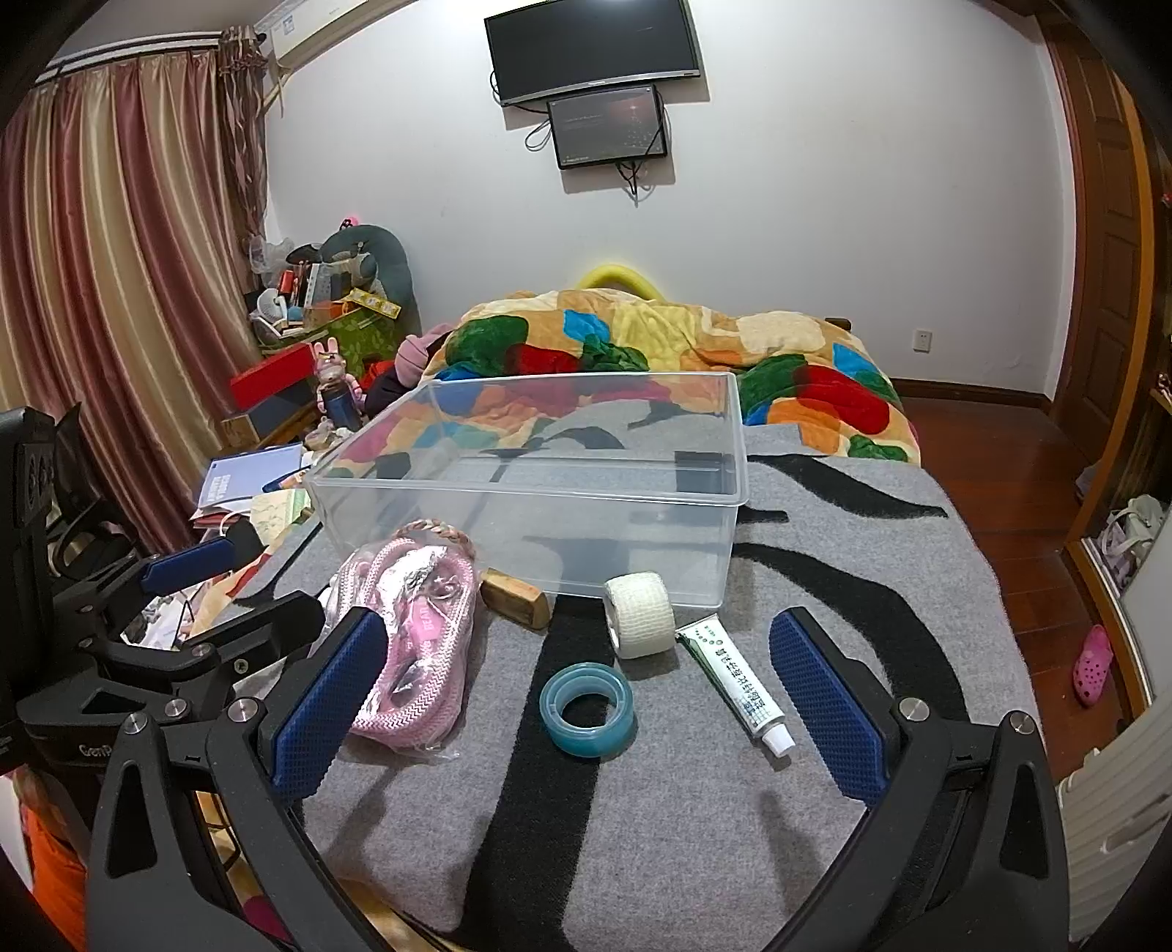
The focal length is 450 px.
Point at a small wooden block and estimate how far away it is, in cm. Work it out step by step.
Position in the image: (515, 597)
Opposite edges: (480, 583), (551, 618)
Span in pixels = sqrt((551 - 480)^2 + (618 - 583)^2) = 79 px
Real span: about 4.2 cm
Depth = focal length * real span / span in pixels = 450 * 4.2 / 79 = 23.9 cm
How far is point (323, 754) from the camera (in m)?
0.066
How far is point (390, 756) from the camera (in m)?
0.167
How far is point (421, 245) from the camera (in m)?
1.669
